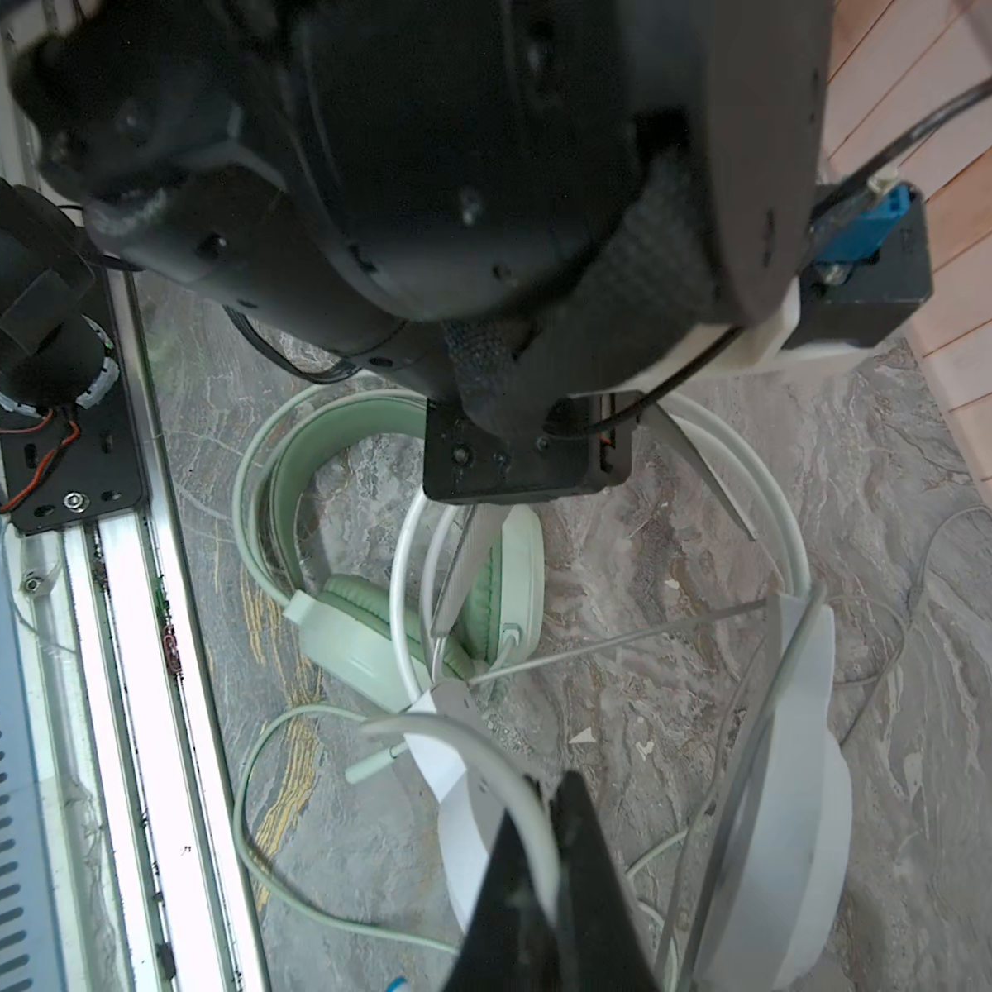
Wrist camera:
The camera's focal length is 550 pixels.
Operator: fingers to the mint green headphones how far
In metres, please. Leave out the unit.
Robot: 0.227
